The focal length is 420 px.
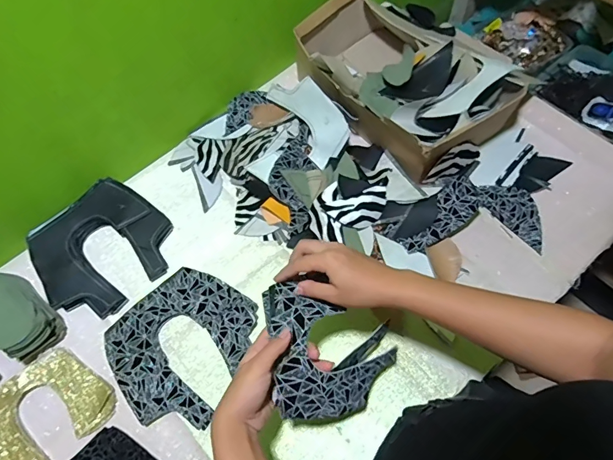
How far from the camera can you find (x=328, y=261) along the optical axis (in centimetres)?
45.0

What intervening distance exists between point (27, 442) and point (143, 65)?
0.534 m

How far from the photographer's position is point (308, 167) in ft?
2.222

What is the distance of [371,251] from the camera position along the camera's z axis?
0.627 metres

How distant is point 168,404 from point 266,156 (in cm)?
38.9

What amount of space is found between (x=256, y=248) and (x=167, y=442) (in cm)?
28.8

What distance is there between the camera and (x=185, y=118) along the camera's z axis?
72.9cm

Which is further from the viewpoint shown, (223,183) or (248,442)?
(223,183)

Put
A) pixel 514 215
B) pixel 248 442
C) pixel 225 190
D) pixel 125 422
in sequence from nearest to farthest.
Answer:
pixel 248 442 → pixel 125 422 → pixel 514 215 → pixel 225 190

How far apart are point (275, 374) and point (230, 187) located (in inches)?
14.12

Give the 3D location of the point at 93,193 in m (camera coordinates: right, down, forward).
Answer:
(-0.342, -0.058, 0.674)

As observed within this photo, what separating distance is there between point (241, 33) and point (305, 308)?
0.463 meters

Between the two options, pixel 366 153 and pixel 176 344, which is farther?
pixel 366 153

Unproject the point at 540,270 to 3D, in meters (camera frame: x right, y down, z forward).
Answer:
(0.345, 0.060, 0.616)

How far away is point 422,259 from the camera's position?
61.8cm

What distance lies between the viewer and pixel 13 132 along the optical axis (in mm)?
556

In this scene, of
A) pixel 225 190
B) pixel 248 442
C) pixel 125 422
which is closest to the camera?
pixel 248 442

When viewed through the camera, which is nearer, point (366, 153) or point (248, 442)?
point (248, 442)

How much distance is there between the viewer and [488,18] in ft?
3.335

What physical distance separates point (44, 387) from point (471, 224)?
2.150ft

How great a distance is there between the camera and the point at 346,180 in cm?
64.9

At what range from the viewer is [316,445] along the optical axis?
530mm

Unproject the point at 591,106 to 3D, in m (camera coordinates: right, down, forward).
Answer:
(0.553, -0.240, 0.813)
